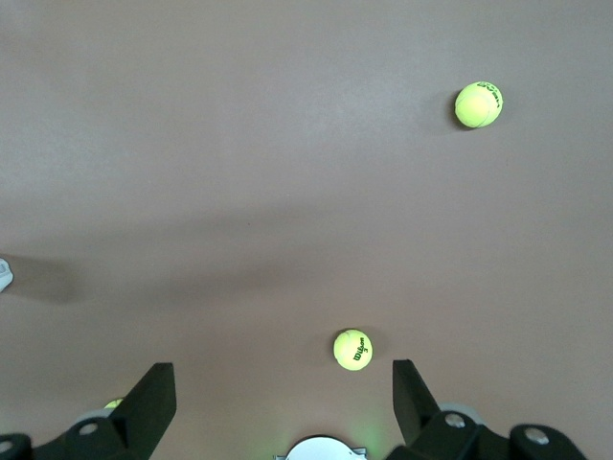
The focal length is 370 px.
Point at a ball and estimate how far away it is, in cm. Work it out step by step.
Location: (480, 100)
Edge pixels: (478, 81), (478, 126)
Apparent size = 126 − 81 = 45 px
Actual size ≈ 6.5 cm
Depth = focal length × actual size ÷ apparent size = 370 × 6.5 ÷ 45 = 53.4 cm
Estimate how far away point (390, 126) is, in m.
0.607
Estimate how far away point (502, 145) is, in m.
0.611
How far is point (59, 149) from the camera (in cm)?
62.3
